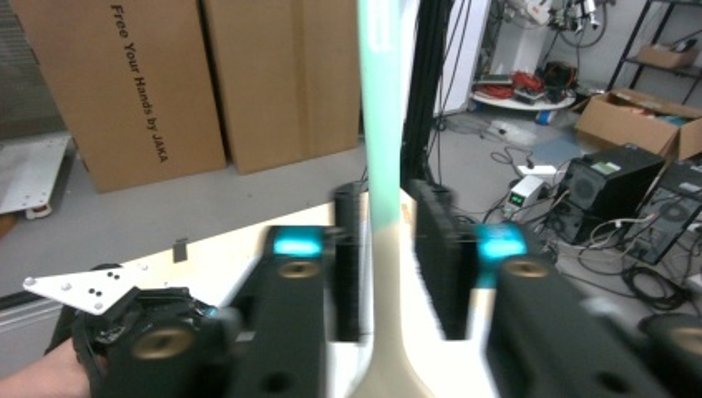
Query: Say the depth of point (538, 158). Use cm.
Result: 226.7 centimetres
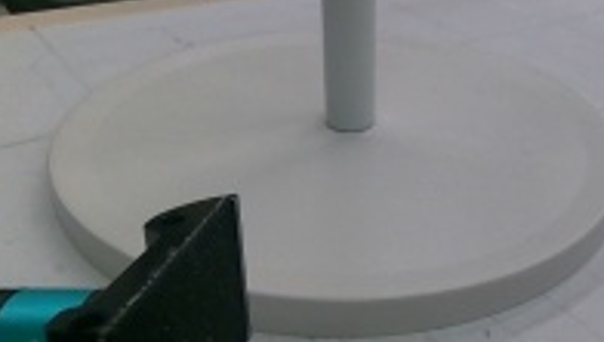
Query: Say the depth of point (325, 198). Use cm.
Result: 22.0 centimetres
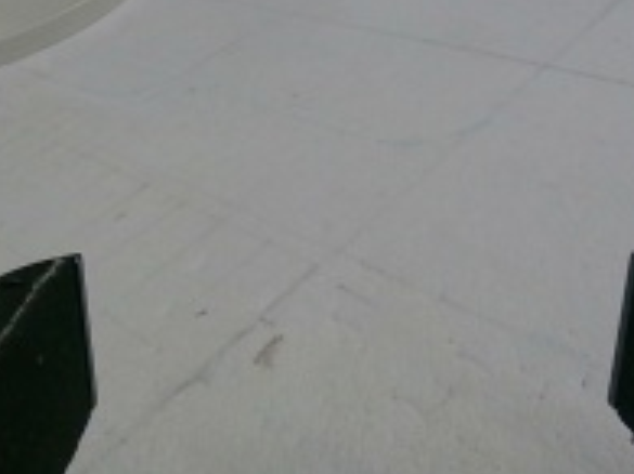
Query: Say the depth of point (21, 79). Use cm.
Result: 32.8 centimetres
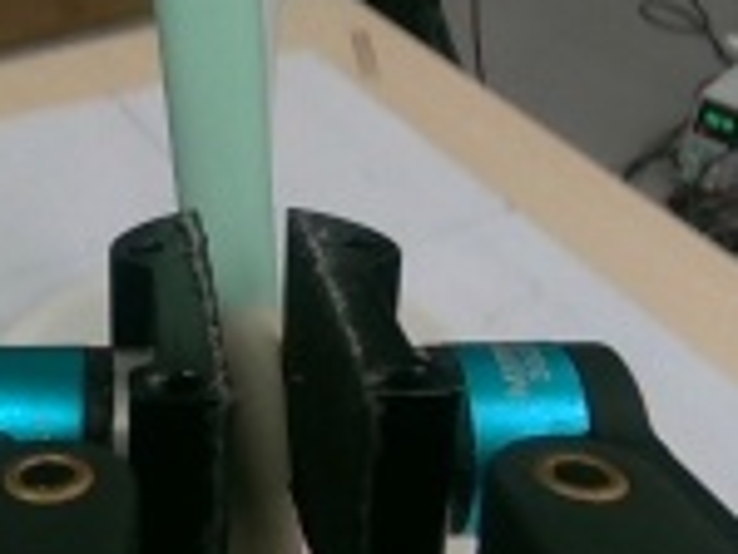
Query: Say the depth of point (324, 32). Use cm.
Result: 74.1 centimetres
